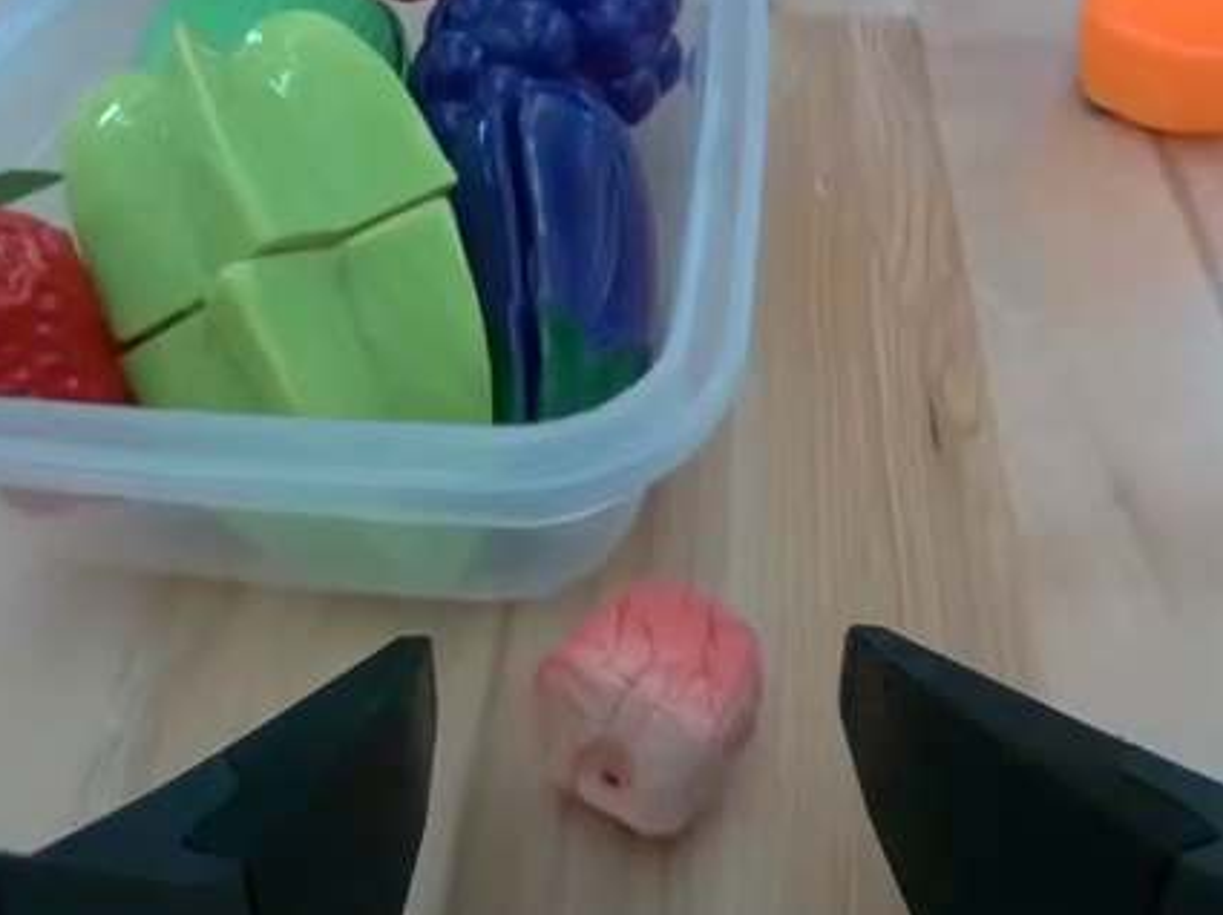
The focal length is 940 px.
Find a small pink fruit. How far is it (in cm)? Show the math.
Location: (648, 683)
Edges: (584, 798), (709, 598)
Apparent span = √((709 - 584)² + (798 - 598)²) = 236 px
Real span ≈ 2.9 cm
Distance = focal length × real span / apparent span = 940 × 2.9 / 236 = 11.6 cm
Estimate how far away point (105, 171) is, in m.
0.116
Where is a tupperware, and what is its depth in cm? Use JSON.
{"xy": [297, 502], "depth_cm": 9.7}
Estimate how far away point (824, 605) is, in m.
0.138
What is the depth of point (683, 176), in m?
0.200
